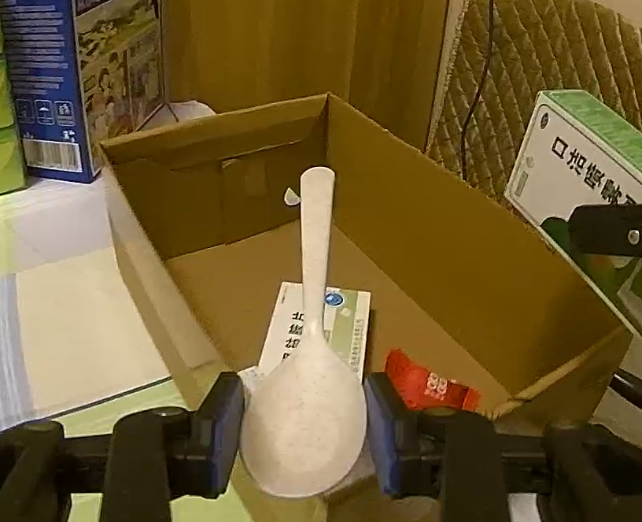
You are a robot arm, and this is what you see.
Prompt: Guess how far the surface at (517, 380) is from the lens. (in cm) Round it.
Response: That's 40 centimetres.

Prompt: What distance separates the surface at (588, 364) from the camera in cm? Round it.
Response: It's 27 centimetres away.

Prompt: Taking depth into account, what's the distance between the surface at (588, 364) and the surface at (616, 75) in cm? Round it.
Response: Straight line: 54 centimetres.

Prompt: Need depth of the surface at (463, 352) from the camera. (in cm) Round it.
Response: Its depth is about 45 centimetres.

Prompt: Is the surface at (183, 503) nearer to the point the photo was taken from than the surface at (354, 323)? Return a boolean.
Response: true

